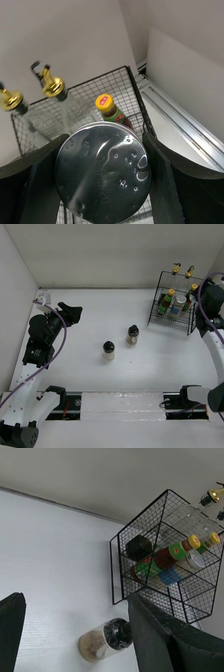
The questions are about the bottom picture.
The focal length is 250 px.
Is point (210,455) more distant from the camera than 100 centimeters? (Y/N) N.
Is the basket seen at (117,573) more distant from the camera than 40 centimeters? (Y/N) Y.
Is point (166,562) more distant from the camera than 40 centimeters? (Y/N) Y.
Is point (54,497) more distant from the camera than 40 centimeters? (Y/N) Y.
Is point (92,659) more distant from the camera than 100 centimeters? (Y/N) N.
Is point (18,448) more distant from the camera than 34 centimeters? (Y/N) Y.
